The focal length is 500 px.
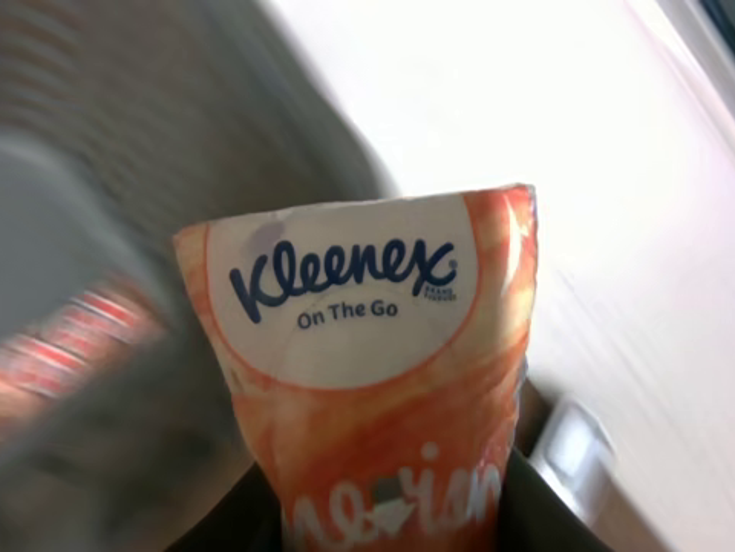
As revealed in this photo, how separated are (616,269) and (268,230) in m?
0.54

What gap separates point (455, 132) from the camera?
0.53 meters

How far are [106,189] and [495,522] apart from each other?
1.445 feet

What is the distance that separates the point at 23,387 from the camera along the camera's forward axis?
0.34 meters

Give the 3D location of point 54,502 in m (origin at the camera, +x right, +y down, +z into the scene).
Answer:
(-0.215, 0.155, 0.344)

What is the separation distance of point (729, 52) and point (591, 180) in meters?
0.16

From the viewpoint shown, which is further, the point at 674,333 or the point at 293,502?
the point at 674,333

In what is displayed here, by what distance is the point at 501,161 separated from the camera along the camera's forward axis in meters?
0.52

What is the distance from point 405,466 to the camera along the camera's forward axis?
66mm

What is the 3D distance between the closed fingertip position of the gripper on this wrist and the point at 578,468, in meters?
0.60

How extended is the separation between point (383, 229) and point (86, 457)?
0.38m

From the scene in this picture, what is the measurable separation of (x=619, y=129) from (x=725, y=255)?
0.524 feet

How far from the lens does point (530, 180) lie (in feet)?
1.69

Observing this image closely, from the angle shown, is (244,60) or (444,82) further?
(444,82)

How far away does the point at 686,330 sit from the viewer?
526 millimetres

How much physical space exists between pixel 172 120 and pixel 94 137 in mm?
111

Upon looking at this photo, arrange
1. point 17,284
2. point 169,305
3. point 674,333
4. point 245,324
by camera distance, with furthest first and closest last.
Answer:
point 674,333 > point 169,305 > point 17,284 > point 245,324

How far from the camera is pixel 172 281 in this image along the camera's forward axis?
1.408 ft

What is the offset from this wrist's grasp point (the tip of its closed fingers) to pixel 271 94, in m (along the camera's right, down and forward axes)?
(-0.052, -0.129, 0.167)

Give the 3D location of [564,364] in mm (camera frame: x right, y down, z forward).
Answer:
(259, 116, 645)

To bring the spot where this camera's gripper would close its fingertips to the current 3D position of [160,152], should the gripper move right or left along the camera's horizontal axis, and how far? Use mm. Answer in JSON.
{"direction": "left", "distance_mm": 147}

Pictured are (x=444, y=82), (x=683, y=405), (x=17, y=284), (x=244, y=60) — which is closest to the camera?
(x=244, y=60)

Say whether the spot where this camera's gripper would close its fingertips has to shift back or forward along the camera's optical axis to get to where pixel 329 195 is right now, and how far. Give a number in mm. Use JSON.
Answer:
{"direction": "forward", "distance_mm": 186}

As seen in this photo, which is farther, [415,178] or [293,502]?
[415,178]

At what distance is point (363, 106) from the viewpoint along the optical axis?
0.57 m

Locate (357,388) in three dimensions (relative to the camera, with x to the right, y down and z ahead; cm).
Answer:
(-0.1, 1.5, 6.6)

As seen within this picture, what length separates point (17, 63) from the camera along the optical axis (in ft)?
1.14
